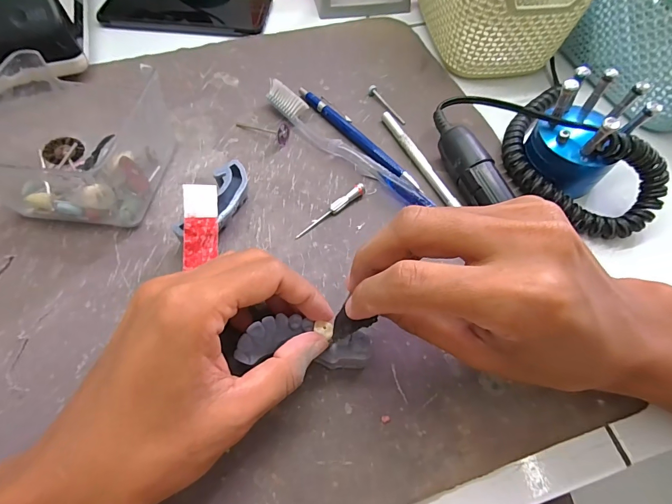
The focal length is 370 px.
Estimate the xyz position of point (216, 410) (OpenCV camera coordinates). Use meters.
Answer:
(-0.049, 0.065, 0.152)

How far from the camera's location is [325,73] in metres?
0.33

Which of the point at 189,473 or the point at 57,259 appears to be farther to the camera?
the point at 57,259

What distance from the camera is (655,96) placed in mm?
285

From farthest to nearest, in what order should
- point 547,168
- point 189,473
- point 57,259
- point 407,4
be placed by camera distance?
point 407,4
point 547,168
point 57,259
point 189,473

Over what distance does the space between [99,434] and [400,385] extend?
0.460ft

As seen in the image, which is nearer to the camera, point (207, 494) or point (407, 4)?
point (207, 494)

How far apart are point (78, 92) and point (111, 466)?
0.27m

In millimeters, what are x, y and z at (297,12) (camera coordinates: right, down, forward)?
(-41, -251, 386)

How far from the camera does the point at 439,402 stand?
0.654ft

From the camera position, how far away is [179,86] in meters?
0.32

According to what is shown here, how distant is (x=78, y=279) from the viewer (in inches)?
8.90

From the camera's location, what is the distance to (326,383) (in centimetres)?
20.2

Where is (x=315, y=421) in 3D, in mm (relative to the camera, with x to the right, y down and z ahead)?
(-11, 89, 192)

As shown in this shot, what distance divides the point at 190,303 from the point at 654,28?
367mm

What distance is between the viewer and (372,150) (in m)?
0.28

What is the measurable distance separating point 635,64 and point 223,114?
0.33 meters

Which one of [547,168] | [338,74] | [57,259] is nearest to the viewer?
[57,259]

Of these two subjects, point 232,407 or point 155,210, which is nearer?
point 232,407

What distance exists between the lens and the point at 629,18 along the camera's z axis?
28.5 cm

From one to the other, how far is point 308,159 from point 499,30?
0.18 m

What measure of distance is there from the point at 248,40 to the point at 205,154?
0.14 meters

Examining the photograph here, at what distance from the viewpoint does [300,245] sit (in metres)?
0.24
